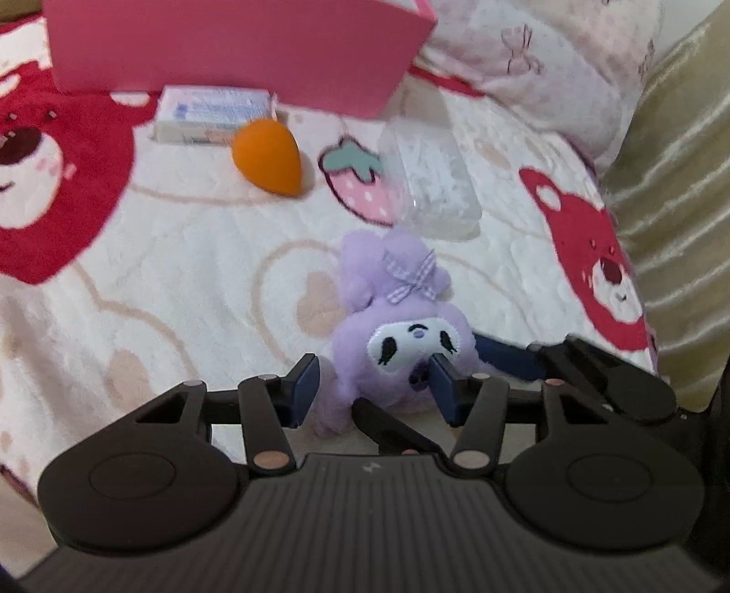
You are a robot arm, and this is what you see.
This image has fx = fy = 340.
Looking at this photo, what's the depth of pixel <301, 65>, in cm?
19.8 cm
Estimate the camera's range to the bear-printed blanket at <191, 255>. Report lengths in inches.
6.5 in
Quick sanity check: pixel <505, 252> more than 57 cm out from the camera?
Nope
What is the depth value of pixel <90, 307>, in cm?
13.0 cm
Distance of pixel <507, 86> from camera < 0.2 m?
Nope
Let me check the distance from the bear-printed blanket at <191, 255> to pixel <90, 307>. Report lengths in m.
0.064 m
